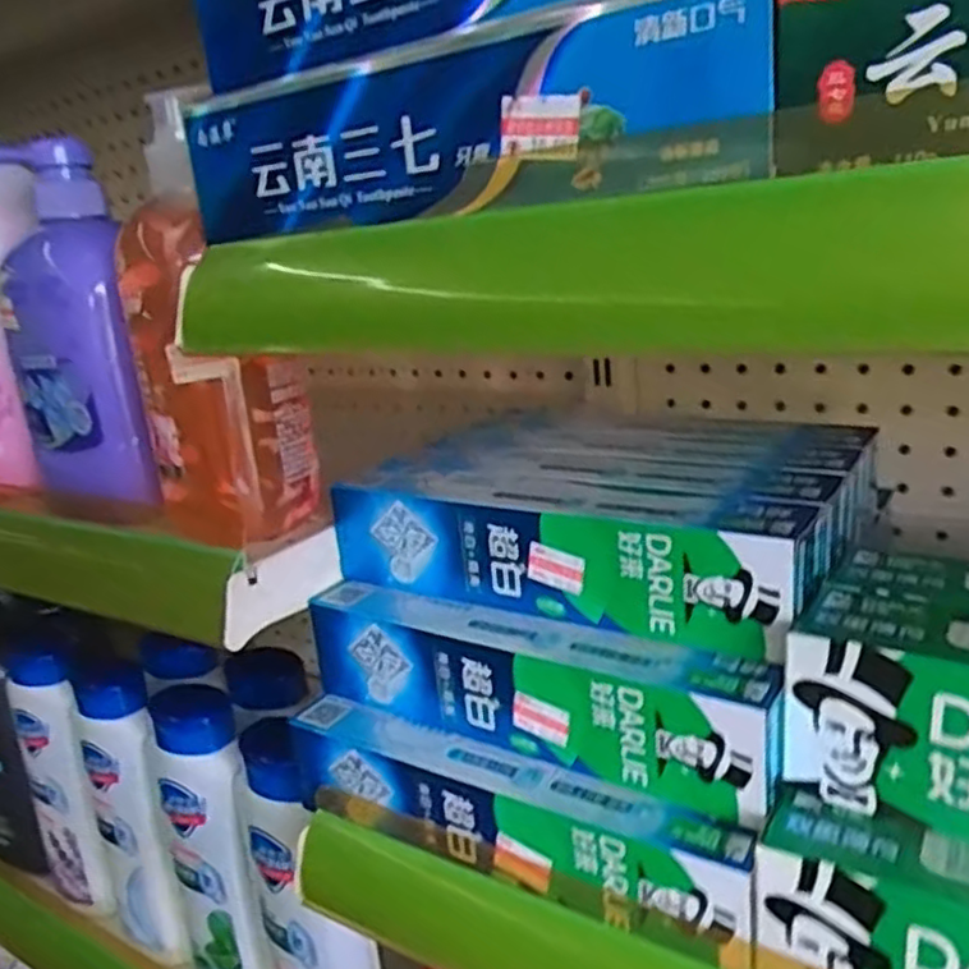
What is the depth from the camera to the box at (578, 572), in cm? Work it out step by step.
Opposite edges: (334, 532), (827, 566)
Actual size across the view ≈ 19.6 cm
Apparent size = √((827 - 334)² + (566 - 532)²) = 494 px
Focal length ≈ 840 px
Distance = focal length × actual size / apparent size = 840 × 19.6 / 494 = 33.3 cm
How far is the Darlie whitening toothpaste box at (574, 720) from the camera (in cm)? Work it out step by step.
Opposite edges: (310, 615), (779, 750)
Actual size across the view ≈ 19.0 cm
Apparent size = √((779 - 310)² + (750 - 615)²) = 488 px
Distance = focal length × actual size / apparent size = 840 × 19.0 / 488 = 32.7 cm
